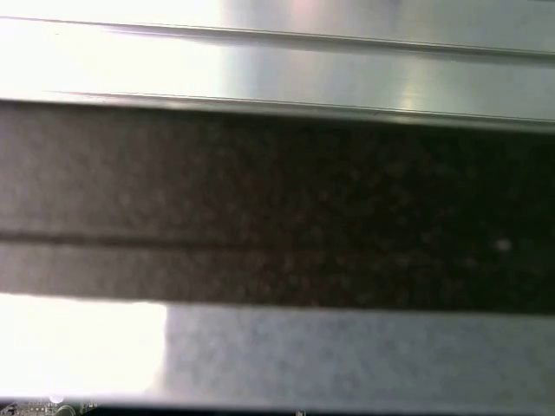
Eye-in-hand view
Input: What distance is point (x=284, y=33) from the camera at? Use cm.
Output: 19.4 centimeters.
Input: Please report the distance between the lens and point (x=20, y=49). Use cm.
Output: 19.1 centimeters.
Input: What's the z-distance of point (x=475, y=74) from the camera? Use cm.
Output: 19.8 centimeters.
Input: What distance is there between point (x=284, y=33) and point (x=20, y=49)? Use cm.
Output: 14.9 centimeters.
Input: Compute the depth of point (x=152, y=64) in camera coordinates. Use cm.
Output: 19.3 centimeters.
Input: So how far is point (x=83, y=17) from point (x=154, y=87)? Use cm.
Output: 5.5 centimeters.
